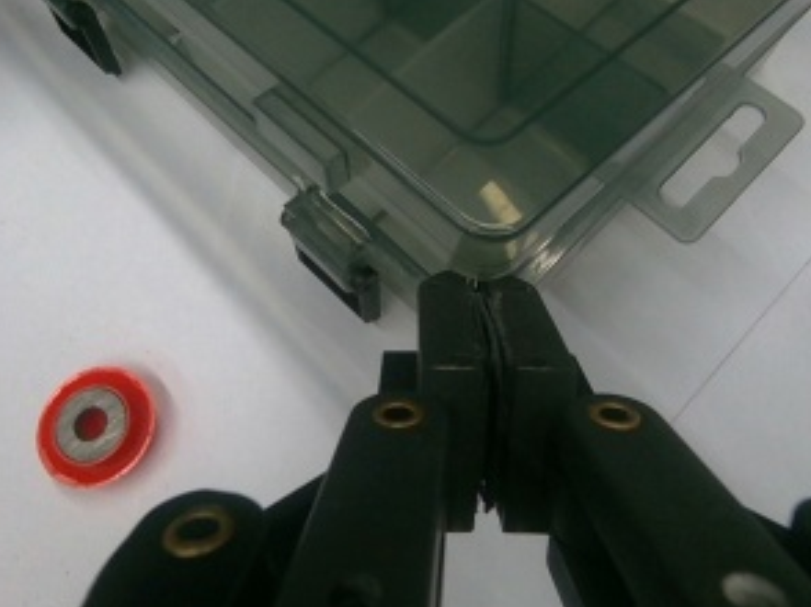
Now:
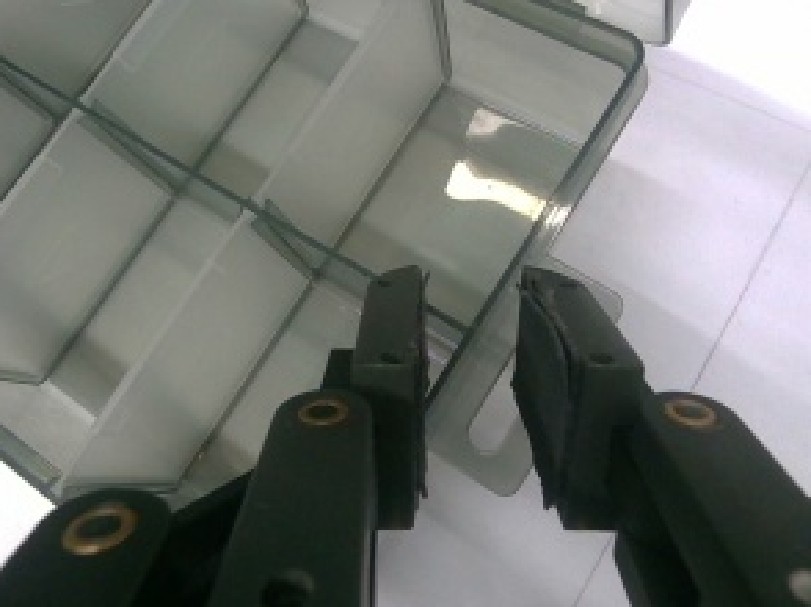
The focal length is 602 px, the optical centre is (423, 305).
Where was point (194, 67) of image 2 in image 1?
out of view
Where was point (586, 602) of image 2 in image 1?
[697, 404]
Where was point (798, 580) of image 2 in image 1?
on the gripper
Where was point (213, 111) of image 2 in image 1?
out of view
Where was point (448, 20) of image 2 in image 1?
out of view
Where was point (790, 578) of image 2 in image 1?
on the gripper
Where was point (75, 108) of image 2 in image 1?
out of view
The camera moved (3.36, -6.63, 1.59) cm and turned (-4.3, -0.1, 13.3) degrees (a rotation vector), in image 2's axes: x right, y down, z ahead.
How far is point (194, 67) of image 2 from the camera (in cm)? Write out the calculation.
Match in image 1: out of view, so can't triangulate
Estimated depth ≈ 14.7 cm
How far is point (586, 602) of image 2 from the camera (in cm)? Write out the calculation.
Match in image 1: (697, 404)
Lens distortion: small
Without the rotation = (697, 404) rotated by (4.3, 0.1, -13.3) degrees = (707, 293)
Shift in y = 293 - 602 = -309 px
Pixels from centre = 293 - 305 = -12 px
Depth = (focal length * move down - pixels from centre * move ahead) / shift = (602 * (-6.63) - (-12) * 1.59) / (-309) = (-3991.26 - (-19.08)) / (-309) = -3972.18 / (-309) = 12.9 cm
